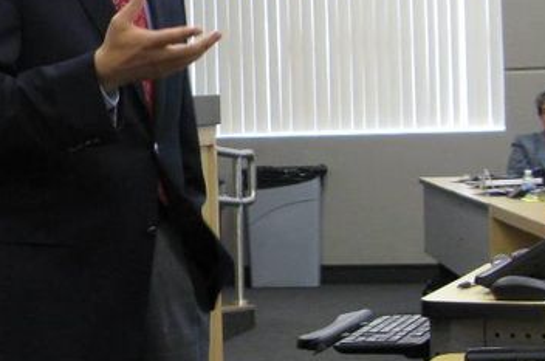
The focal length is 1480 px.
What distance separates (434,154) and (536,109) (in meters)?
0.78

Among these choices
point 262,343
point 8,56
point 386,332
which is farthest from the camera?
point 262,343

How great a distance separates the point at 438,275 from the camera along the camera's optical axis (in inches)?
364

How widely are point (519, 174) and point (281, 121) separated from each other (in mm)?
2080

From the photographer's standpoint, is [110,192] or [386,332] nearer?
[110,192]

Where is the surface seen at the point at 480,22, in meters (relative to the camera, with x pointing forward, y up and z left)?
(9.39, 1.01, -1.33)

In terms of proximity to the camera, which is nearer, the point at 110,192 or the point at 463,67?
the point at 110,192

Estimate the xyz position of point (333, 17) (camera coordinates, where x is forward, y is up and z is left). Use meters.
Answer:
(9.54, 1.05, -0.40)

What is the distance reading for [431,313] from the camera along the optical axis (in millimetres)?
2227

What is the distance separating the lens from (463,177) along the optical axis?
853 cm

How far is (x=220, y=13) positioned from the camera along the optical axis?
380 inches

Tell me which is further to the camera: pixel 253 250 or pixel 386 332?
pixel 253 250

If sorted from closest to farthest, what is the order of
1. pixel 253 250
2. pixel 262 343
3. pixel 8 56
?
pixel 8 56
pixel 262 343
pixel 253 250

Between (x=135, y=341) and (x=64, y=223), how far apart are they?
15cm

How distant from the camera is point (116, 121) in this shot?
1647 mm

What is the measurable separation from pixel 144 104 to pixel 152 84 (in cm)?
4

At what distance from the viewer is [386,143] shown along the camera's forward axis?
374 inches

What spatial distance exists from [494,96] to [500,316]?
24.1 feet

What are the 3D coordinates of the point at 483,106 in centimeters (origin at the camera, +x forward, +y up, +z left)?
(946, 48, -135)

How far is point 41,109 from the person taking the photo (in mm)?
1500

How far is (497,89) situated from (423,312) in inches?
288

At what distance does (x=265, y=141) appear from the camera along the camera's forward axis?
9627mm

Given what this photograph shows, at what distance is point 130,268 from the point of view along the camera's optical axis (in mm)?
1631
